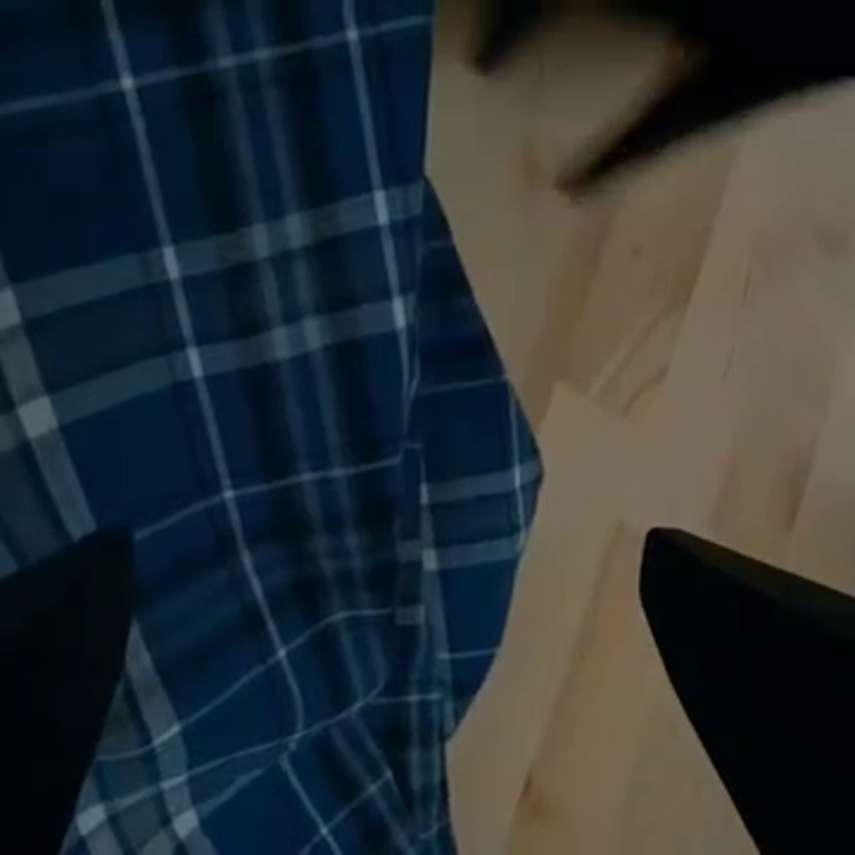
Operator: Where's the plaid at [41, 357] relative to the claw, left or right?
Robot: Should be left.
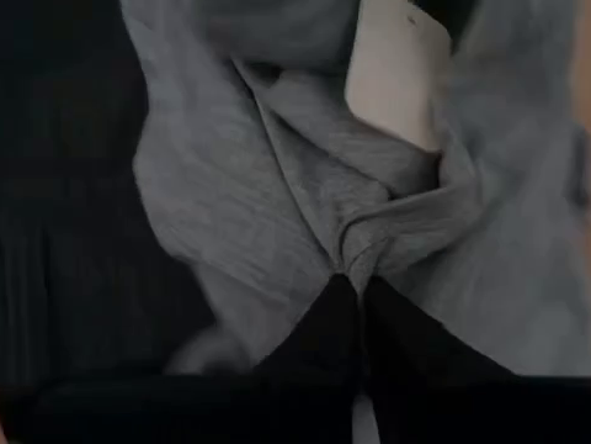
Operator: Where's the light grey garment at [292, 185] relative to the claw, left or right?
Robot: Should be left.
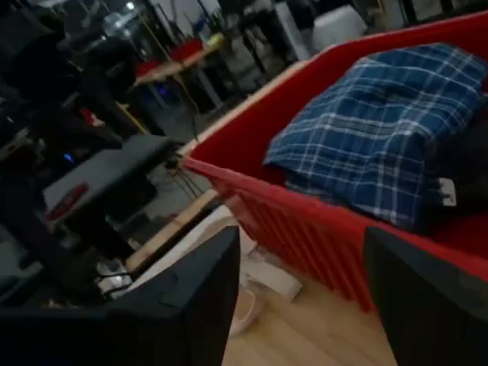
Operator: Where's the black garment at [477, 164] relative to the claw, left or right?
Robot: Should be right.
